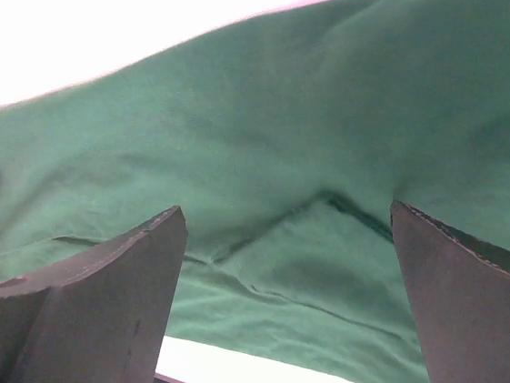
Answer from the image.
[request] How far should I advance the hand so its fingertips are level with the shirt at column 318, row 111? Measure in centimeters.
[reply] around 4 centimeters
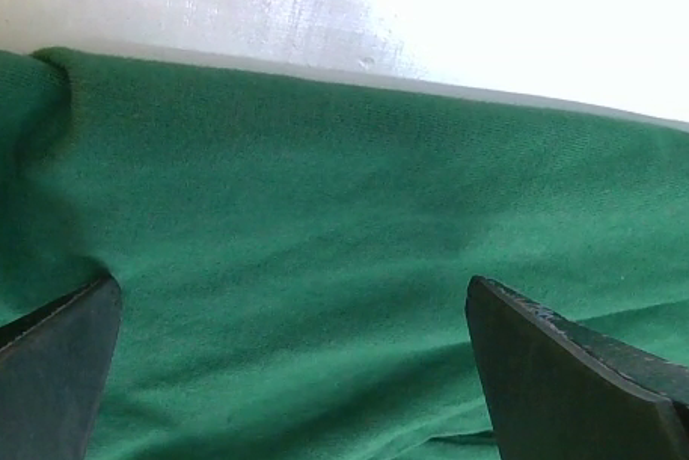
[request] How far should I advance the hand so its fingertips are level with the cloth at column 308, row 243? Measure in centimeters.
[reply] around 1 centimeter
